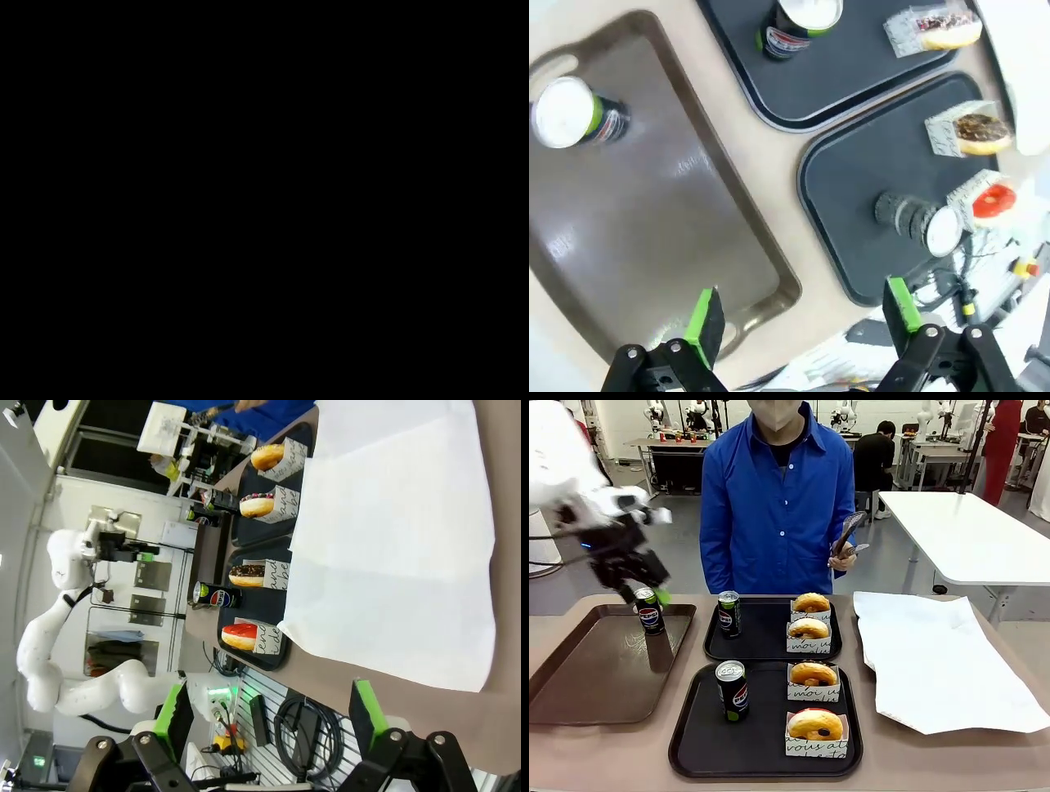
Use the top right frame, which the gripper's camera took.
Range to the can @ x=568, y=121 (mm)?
about 165 mm
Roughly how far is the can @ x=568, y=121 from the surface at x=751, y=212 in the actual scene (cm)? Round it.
about 21 cm
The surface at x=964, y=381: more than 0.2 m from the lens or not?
no
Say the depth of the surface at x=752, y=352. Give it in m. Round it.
about 0.38 m
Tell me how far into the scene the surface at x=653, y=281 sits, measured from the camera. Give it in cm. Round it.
about 32 cm
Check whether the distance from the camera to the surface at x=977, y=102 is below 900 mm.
yes
